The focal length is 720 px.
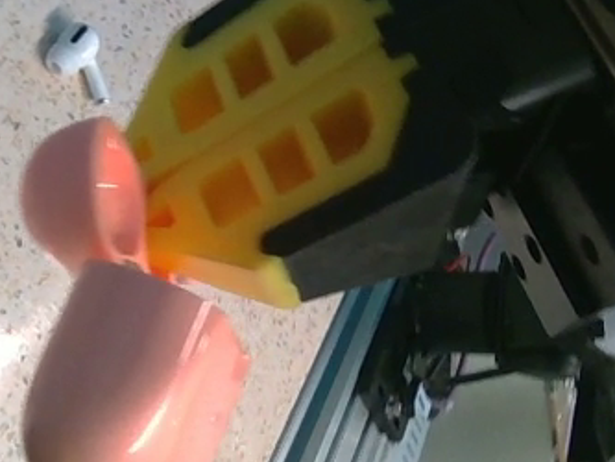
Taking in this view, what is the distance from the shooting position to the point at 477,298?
1.696ft

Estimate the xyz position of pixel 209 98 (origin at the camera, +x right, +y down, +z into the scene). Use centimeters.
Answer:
(-1.8, -2.5, 13.4)

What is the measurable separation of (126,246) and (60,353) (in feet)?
0.072

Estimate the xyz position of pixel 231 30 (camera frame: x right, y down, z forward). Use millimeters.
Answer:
(-14, -36, 128)

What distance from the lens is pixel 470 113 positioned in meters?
0.110

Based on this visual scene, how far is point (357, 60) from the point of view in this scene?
0.387ft

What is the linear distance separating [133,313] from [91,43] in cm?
20.8

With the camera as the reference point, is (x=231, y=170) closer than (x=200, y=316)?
No

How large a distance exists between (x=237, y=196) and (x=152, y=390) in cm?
4.5

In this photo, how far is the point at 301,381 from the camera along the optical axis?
42.3cm

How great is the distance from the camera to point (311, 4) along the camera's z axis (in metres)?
0.123

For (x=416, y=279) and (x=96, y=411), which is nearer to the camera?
(x=96, y=411)

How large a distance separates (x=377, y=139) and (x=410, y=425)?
469 millimetres

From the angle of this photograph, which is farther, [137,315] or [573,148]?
[573,148]

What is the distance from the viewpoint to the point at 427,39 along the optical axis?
114 mm

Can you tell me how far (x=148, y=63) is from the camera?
12.67 inches

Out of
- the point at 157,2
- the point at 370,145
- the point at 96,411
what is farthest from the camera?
the point at 157,2

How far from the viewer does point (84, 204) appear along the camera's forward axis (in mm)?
102

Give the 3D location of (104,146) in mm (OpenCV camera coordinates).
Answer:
(-30, -12, 105)

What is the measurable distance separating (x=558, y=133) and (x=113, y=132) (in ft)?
0.252

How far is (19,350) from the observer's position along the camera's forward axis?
0.851ft

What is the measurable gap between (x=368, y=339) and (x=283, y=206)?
0.386 m

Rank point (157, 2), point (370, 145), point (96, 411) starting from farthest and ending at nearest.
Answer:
point (157, 2) → point (370, 145) → point (96, 411)
